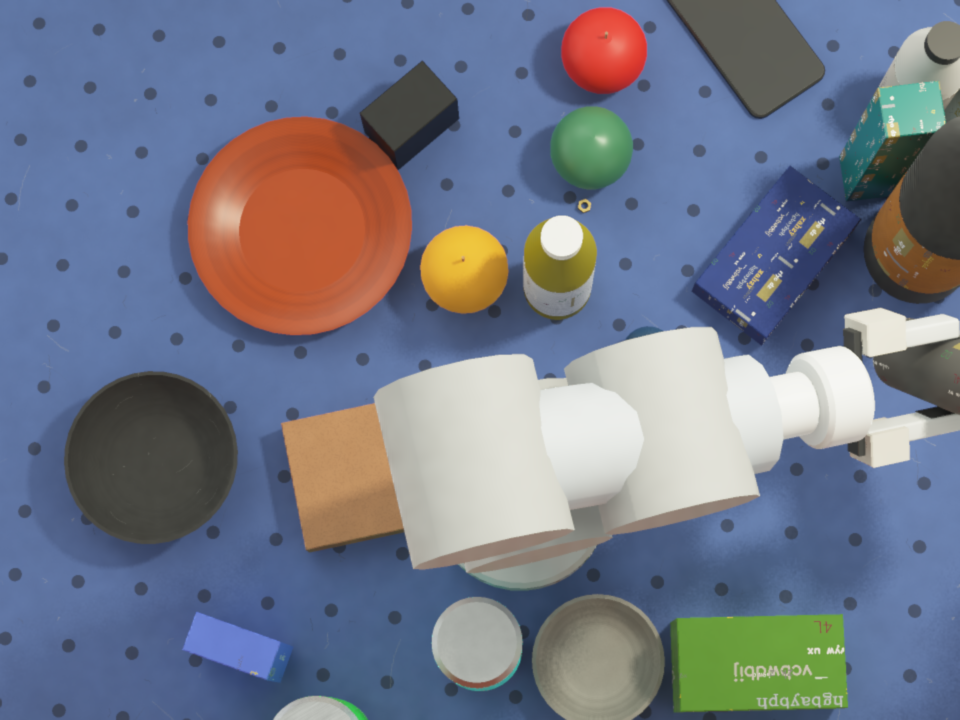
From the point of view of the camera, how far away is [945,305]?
1622 millimetres

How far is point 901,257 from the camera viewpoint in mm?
1527

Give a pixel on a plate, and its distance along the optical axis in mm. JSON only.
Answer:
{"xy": [299, 225], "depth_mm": 1639}

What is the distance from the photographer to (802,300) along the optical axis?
1625 millimetres

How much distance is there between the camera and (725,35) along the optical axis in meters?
1.657

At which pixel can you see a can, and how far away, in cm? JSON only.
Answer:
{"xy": [477, 643], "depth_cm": 145.9}

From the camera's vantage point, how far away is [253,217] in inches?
64.62

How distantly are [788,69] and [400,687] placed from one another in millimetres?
593

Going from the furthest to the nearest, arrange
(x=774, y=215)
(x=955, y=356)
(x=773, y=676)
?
(x=774, y=215) > (x=773, y=676) > (x=955, y=356)

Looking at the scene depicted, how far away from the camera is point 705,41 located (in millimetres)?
1657

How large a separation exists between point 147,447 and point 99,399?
0.056 metres

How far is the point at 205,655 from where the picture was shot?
58.89 inches

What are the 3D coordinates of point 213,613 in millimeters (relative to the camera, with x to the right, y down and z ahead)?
(-211, 200, 1588)

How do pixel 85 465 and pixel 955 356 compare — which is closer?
pixel 955 356

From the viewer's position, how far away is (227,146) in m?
1.635

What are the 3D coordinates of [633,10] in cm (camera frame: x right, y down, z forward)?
(12.8, -29.1, 167.1)

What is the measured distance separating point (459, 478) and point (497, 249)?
377 mm

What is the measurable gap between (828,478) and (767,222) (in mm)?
210
